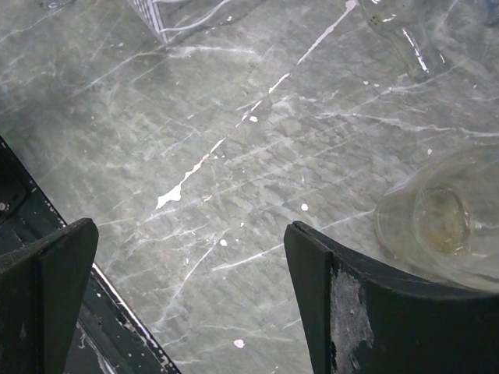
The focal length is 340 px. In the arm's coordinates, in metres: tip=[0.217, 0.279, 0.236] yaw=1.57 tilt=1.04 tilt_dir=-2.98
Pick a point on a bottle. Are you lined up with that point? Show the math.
Bottle: at (451, 216)
Where the gripper would land, going straight down: (255, 232)
Error right in the picture ≈ 0.185 m
Error up in the picture ≈ 0.014 m
Picture right, in the arm's axes = (cos(yaw), sin(yaw)) = (cos(1.57), sin(1.57)) = (0.001, 1.000)
Picture up, in the arm's axes = (-sin(yaw), cos(yaw)) = (-1.000, 0.001)
Move = error right × picture right + error up × picture up = 0.185 × (0.001, 1.000) + 0.014 × (-1.000, 0.001) = (-0.014, 0.185) m
Target = tip + move = (0.217, 0.279) + (-0.014, 0.185) = (0.203, 0.464) m
Distance to move = √((-0.014)² + 0.185²) = 0.186 m
Lined up (within 0.02 m)? 0.186 ≥ 0.02, so no
